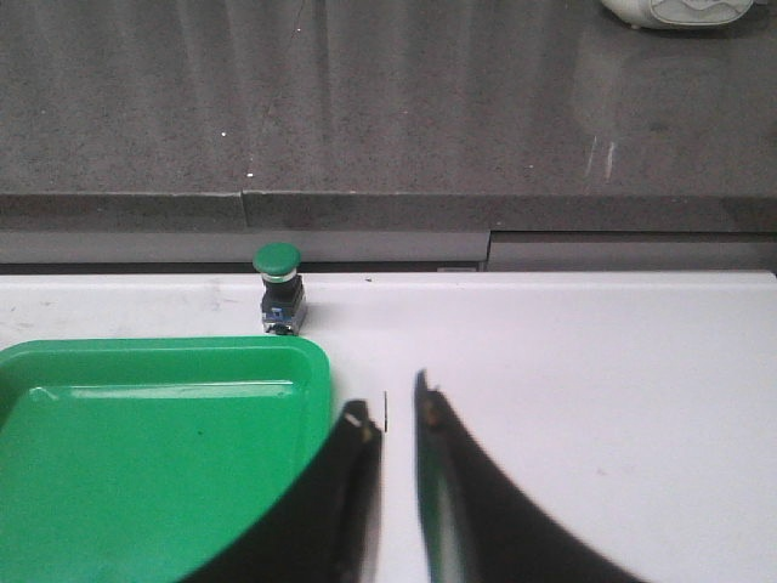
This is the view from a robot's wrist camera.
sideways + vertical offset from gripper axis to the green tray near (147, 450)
Move 17.4 cm to the left and 19.4 cm down.

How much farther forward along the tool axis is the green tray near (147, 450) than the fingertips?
25.9 cm forward.

